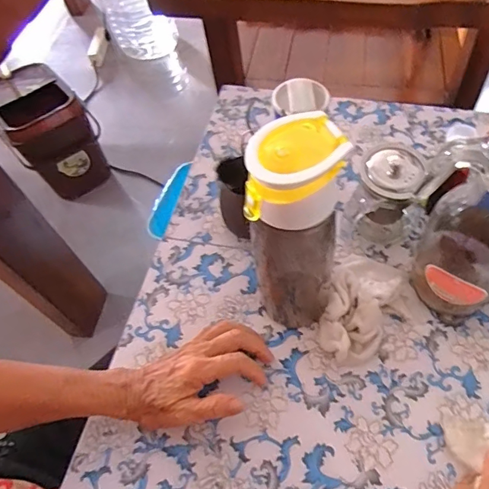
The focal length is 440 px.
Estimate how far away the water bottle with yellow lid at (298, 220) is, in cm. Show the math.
Edges: (316, 111), (280, 325)
Physical size ≈ 20.1 cm
Size in the image = √((316 - 280)² + (325 - 111)²) = 217 px
Distance from the camera = focal length · physical size / size in the image = 440 · 20.1 / 217 = 40.8 cm
